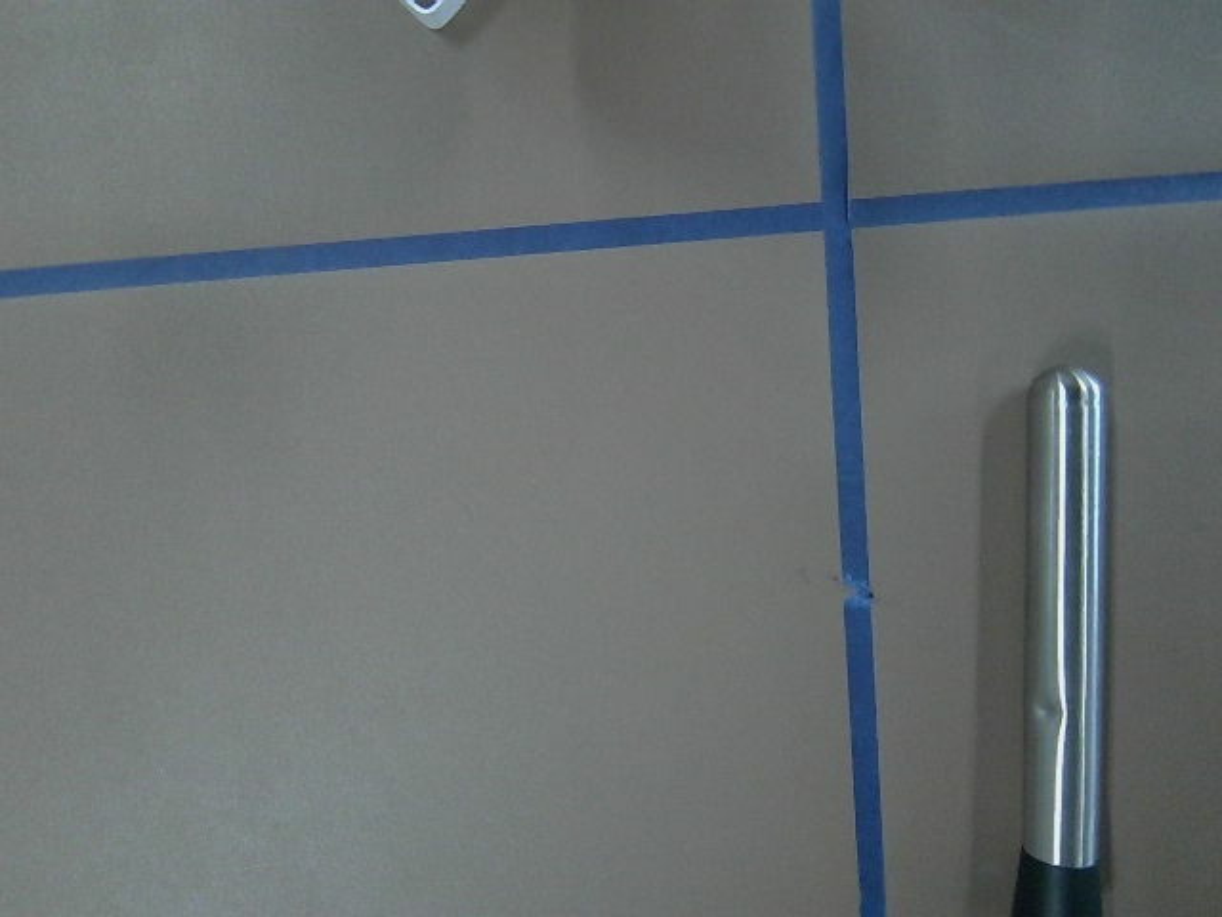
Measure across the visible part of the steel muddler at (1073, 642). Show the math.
Actual size ≈ 2.8 cm
Endpoints: (1026, 641), (1108, 643)
Size in the image = √((1108 − 1026)² + (643 − 641)²) = 82 px
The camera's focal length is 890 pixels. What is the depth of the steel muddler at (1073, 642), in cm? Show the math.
Distance from the camera = focal length × actual size ÷ size in the image = 890 × 2.8 ÷ 82 = 30.4 cm
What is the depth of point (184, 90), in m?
0.312
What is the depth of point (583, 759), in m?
0.332
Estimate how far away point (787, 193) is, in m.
0.310
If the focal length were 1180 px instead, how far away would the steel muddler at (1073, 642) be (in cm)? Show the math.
Distance from the camera = focal length × actual size ÷ size in the image = 1180 × 2.8 ÷ 82 = 40.3 cm
